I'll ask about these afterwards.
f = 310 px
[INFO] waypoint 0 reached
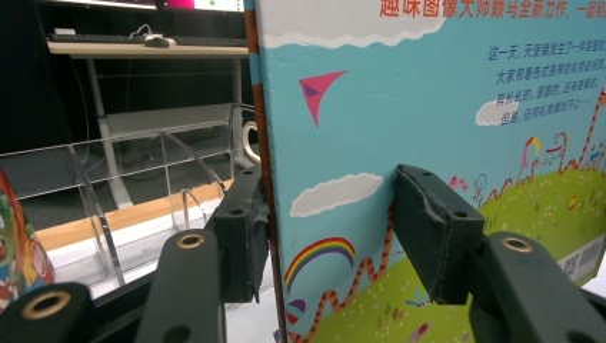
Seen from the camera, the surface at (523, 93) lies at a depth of 4.8in.
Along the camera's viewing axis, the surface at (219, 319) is 1.9in out.
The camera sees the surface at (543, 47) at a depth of 4.7in.
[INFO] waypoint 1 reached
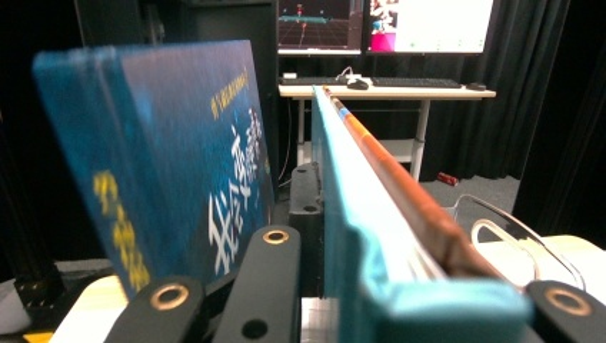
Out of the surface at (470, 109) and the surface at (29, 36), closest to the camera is the surface at (29, 36).
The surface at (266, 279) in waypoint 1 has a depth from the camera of 2.6in.
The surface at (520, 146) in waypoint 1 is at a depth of 92.0in.
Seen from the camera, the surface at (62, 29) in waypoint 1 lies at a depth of 37.4in.
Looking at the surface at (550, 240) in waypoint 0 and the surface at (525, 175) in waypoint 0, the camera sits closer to the surface at (525, 175) in waypoint 0.
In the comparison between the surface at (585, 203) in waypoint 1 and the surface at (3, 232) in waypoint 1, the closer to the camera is the surface at (3, 232) in waypoint 1.
